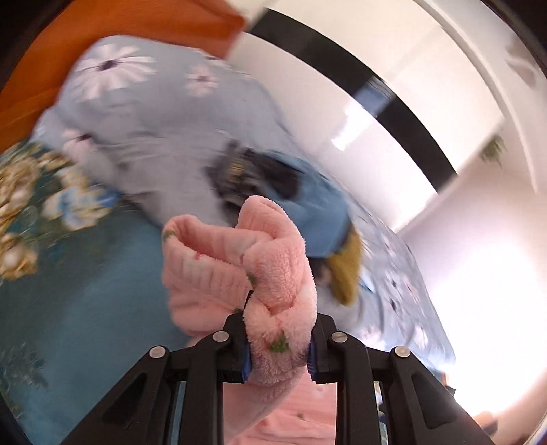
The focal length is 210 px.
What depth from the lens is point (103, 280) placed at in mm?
220

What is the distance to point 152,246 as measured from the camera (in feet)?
0.992

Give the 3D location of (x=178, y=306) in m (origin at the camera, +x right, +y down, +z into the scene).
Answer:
(-0.064, 0.046, 0.128)

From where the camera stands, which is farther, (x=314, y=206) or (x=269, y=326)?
(x=314, y=206)

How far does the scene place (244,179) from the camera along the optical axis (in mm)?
397

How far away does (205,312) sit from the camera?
0.386 feet

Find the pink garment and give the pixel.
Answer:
(239,270)

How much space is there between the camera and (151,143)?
30.1 centimetres

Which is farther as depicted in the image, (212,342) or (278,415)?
(278,415)

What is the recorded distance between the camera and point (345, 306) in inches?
17.70

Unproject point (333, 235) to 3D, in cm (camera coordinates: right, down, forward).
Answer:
(11.3, -0.5, 39.5)

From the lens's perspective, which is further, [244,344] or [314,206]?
[314,206]

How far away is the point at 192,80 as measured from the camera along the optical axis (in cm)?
48.0

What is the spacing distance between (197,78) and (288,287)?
2.324ft

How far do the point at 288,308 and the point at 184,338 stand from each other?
23.0 centimetres

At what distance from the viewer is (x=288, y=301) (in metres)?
0.091

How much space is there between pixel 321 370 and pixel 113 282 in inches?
11.43

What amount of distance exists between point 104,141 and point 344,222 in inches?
18.57
